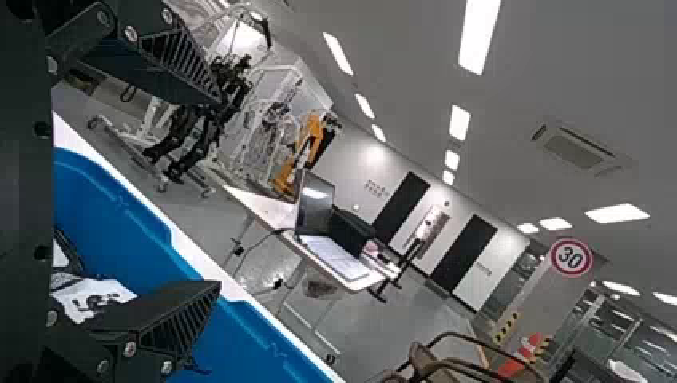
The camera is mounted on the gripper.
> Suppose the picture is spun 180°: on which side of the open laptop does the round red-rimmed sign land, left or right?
left
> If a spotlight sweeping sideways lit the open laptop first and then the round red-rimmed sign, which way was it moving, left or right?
right
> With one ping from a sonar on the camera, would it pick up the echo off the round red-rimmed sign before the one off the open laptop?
no
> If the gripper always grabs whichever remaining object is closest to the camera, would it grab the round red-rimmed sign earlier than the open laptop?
no
